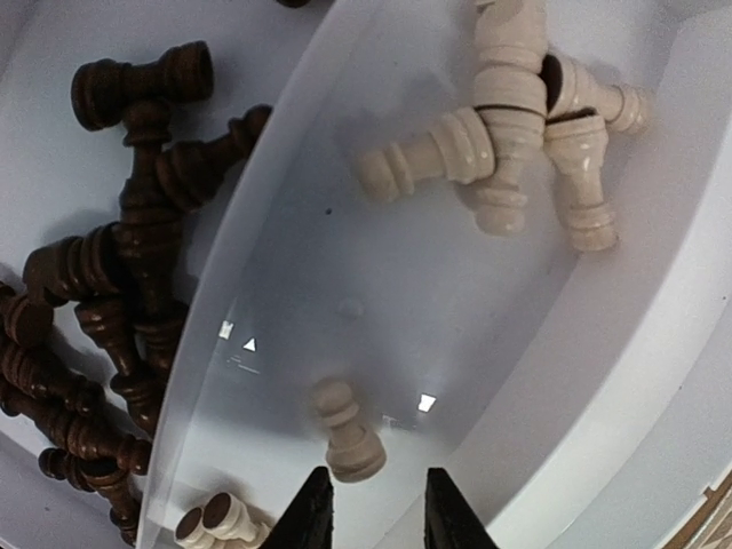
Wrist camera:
Q1. What is the depth value of the fallen cream pawn located at (343,435) (cm)? Answer in JSON.
A1. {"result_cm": 9.6}

Q2. What's the straight distance from point (156,187) over to the fallen cream pawn located at (343,435) (cm)? Answer in JSON.
A2. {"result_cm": 7.5}

Q3. What's the extra depth of point (637,423) beyond point (54,382) (cm)? Answer in JSON.
A3. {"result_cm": 3.4}

Q4. Identify the one closer to the camera: point (347,153) or point (237,455). Answer in JSON.
A4. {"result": "point (347,153)"}

Q5. is point (80,507) behind point (156,187) depth-wise
Answer in JSON.
A5. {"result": true}

Q6. Point (347,153) to point (237,455), how far (cm)? Answer in JSON.
A6. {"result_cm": 9.1}

Q7. From the camera, how far is point (120,190) (cm)? Answer in JSON.
A7. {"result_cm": 8.0}

